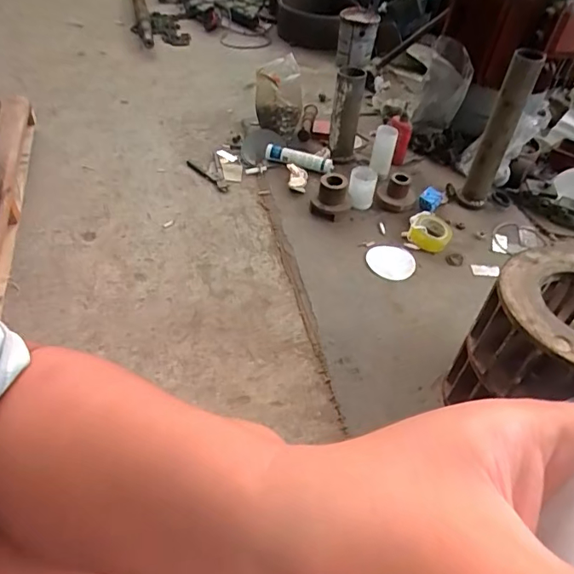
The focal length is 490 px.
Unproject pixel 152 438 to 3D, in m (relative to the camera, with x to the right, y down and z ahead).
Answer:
(-0.060, 0.067, 0.219)

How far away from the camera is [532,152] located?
5.594ft

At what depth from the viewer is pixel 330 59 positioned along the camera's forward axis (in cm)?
234.9

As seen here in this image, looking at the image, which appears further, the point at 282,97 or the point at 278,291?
the point at 282,97

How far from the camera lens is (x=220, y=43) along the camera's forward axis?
2.26 meters

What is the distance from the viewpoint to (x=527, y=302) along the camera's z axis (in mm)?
816

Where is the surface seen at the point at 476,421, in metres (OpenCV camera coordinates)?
(0.064, 0.045, 0.165)

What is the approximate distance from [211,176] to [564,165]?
4.064ft

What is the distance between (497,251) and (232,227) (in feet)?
2.55

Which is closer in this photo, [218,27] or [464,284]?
[464,284]

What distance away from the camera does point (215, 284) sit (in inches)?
49.22

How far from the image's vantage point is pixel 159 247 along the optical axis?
132.0 cm

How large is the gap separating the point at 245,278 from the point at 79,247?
460 millimetres

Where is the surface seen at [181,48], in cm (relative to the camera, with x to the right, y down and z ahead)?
(-46.5, -105.3, 216.9)

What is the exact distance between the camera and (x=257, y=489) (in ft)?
0.56

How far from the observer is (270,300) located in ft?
4.03

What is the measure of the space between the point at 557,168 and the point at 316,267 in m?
1.05

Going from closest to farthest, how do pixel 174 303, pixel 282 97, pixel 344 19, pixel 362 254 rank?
pixel 174 303
pixel 362 254
pixel 282 97
pixel 344 19

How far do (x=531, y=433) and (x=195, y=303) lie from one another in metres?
1.11

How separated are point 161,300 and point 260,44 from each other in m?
1.60

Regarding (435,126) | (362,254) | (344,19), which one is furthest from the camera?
(344,19)

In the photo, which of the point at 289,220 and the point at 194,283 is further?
the point at 289,220

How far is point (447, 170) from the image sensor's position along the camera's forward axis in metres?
1.63
